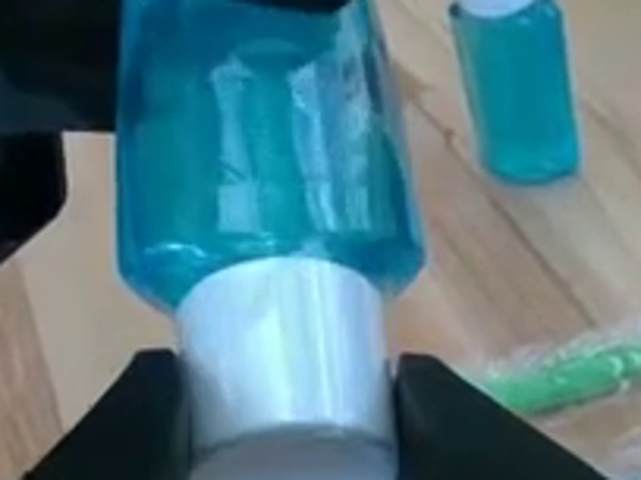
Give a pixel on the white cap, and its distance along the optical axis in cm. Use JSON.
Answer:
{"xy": [284, 384], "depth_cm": 9.8}

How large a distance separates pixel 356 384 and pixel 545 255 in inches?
9.63

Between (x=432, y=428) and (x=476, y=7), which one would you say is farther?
(x=476, y=7)

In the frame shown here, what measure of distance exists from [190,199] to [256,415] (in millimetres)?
26

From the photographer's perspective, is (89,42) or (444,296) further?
(444,296)

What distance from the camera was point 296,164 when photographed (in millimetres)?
111

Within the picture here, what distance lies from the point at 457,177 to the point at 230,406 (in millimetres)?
274

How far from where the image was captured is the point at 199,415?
3.92 inches

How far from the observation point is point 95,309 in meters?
0.369

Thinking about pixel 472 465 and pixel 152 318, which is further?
pixel 152 318

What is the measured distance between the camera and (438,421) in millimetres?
89

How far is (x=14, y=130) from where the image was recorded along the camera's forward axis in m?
0.162

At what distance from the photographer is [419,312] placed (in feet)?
1.096

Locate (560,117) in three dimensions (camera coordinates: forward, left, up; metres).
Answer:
(0.335, -0.075, 0.039)

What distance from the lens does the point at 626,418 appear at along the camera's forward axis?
0.296 metres

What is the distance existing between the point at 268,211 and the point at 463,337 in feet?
0.736

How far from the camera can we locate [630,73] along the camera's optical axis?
374 mm

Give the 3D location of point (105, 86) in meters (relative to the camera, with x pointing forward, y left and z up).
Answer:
(0.152, 0.033, 0.023)
